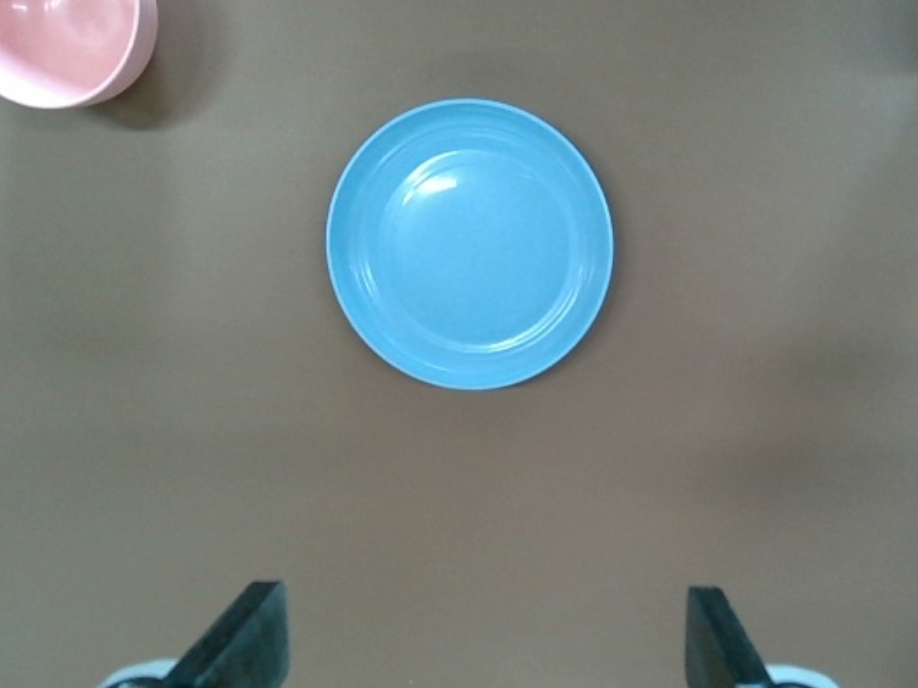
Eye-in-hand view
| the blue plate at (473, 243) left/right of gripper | left |
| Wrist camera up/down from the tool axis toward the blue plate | up |
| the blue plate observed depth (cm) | 49 |
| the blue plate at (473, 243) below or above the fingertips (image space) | above |
